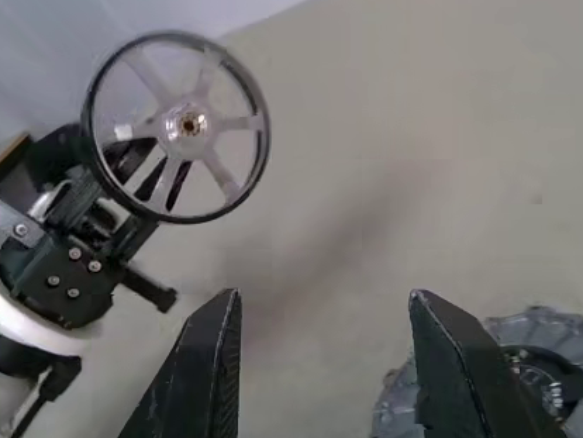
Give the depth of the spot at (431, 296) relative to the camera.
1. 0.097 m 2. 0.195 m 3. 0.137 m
1
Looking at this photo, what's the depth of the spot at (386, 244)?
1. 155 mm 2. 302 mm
2
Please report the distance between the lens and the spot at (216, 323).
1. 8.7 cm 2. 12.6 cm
1
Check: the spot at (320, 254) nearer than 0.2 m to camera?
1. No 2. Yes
1
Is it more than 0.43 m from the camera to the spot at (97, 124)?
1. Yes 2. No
2
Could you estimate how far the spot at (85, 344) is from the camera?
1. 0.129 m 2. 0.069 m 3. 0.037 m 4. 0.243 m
4
